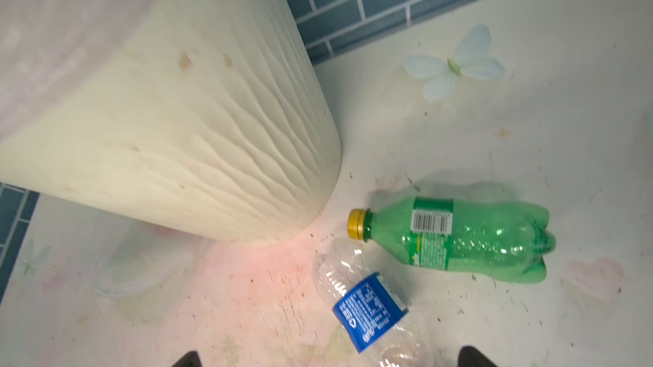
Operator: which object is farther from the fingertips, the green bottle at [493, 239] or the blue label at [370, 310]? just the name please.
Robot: green bottle
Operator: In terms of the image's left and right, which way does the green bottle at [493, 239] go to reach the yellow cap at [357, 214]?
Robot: left
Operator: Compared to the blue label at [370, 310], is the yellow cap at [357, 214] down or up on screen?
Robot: up
